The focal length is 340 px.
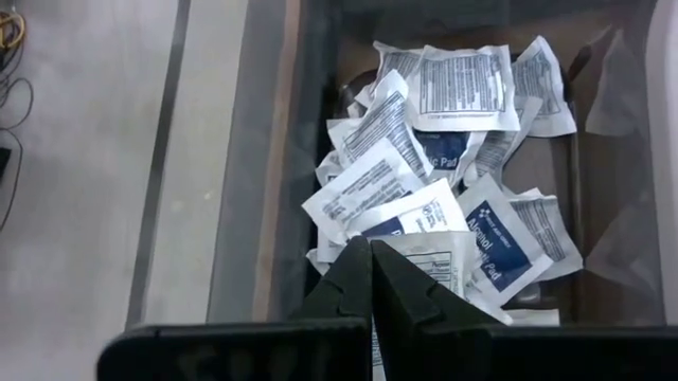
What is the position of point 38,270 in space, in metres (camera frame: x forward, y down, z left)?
(1.606, 0.362, 1.435)

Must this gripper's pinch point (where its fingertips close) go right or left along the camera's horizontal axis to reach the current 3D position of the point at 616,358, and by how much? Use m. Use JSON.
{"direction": "right", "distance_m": 0.019}

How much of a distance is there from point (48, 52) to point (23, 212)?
899 millimetres

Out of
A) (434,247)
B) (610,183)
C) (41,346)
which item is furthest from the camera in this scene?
(41,346)

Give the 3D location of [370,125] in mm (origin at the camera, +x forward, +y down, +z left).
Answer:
(154, -31, -13)

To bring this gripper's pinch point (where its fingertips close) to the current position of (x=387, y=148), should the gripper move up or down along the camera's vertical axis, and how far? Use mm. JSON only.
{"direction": "up", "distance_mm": 39}

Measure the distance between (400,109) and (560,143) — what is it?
76 mm

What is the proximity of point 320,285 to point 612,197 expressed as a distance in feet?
0.453

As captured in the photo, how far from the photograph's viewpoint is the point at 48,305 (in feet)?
5.056

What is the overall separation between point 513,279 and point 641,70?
10.2 centimetres

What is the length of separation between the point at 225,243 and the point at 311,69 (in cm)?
9.0

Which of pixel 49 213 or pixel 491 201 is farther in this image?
pixel 49 213

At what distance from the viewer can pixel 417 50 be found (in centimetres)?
17.1

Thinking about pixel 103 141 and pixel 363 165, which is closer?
pixel 363 165

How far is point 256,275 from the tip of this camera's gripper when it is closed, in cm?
5.1

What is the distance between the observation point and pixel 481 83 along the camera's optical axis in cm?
15.5

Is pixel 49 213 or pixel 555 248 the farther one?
pixel 49 213

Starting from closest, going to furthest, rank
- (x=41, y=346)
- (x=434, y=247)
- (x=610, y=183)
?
(x=434, y=247) < (x=610, y=183) < (x=41, y=346)

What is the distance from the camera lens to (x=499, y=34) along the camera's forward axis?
6.55 inches

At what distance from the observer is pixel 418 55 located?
0.554ft

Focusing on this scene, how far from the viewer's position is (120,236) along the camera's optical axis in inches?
57.47

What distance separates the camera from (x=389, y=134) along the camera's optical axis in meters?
0.151

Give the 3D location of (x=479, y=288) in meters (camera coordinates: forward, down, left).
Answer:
(0.138, 0.038, -0.056)

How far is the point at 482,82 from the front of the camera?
156 mm

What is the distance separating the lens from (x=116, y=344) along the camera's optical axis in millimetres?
36

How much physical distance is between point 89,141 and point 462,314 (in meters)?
2.026

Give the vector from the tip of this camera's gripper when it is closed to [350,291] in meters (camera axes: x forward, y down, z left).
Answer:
(-0.039, 0.001, 0.008)
